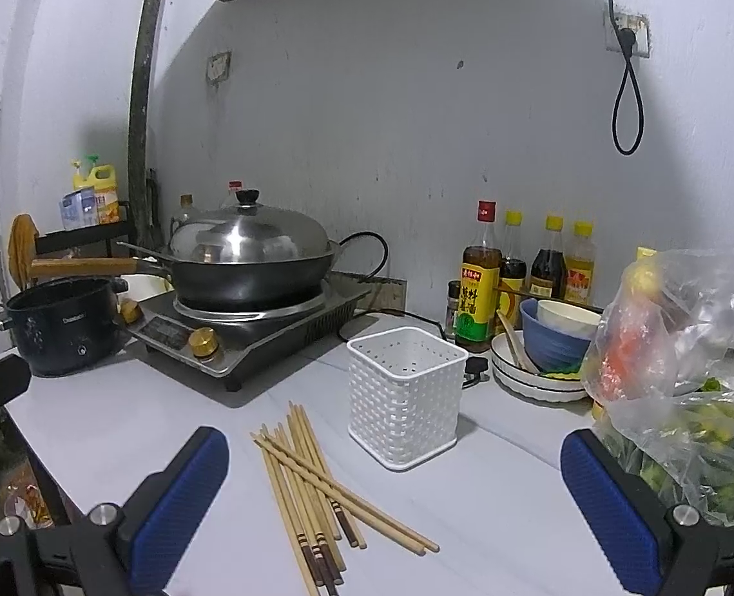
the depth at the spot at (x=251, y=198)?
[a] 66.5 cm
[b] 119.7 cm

a

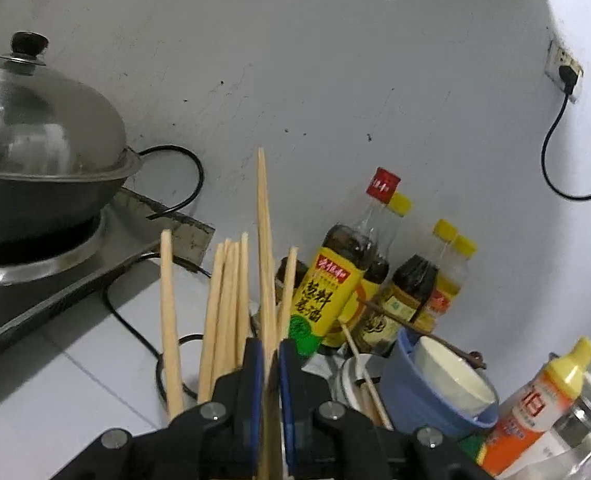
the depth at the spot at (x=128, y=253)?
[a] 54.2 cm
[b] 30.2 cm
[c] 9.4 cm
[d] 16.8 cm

b

